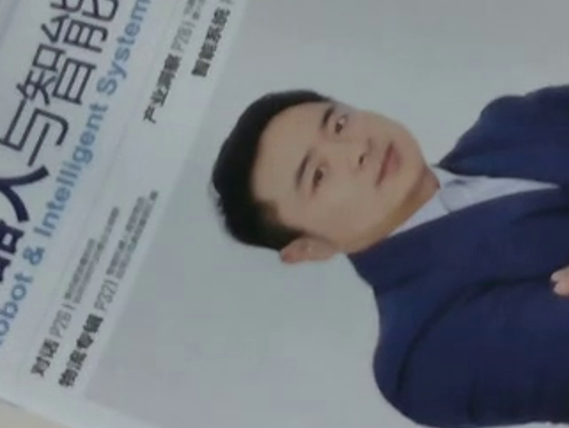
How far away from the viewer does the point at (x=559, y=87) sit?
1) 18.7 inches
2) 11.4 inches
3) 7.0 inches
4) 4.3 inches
2
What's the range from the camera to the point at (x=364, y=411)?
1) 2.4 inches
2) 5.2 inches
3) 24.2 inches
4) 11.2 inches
4
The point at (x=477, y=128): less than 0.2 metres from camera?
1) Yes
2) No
2
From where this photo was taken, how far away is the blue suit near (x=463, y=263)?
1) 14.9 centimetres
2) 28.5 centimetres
2
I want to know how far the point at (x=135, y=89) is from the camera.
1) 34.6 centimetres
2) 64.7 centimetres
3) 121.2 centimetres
1
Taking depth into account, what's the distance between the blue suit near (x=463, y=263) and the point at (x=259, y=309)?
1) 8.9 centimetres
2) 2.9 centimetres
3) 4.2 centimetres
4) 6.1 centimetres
4
